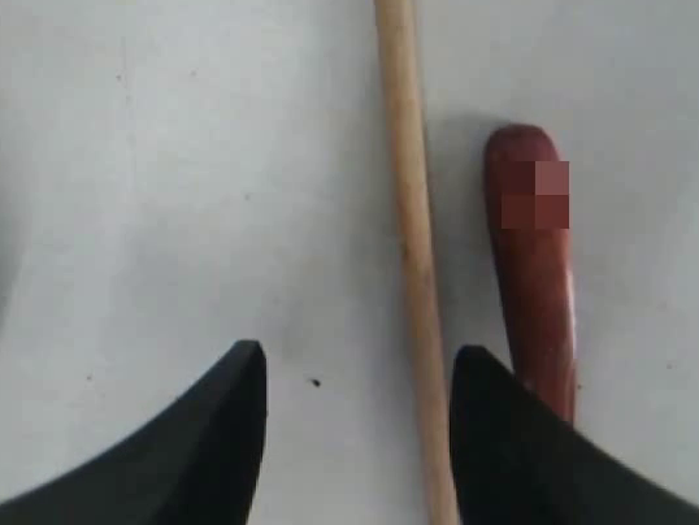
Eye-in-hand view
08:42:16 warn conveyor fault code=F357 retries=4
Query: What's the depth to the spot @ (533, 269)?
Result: 5.2 in
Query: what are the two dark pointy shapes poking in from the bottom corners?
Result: the gripper's fingers
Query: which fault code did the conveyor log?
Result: the conveyor logged fault code F357.
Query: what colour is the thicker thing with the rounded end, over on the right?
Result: dark reddish-brown
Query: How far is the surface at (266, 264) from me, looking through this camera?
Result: 5.4 in
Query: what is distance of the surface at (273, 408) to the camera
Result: 5.8 in
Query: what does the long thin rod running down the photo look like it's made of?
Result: it looks like it's made of wood.
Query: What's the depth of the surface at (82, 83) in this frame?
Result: 5.0 in
